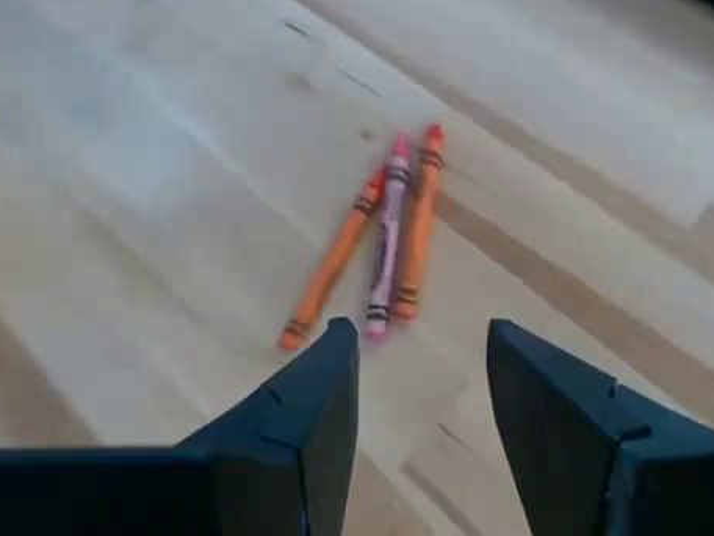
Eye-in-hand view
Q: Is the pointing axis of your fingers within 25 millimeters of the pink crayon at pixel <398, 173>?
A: Yes
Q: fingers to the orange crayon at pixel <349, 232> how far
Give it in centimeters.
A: 12.3 centimeters, roughly.
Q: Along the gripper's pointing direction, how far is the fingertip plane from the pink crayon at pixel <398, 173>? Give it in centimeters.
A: Approx. 12.9 centimeters.
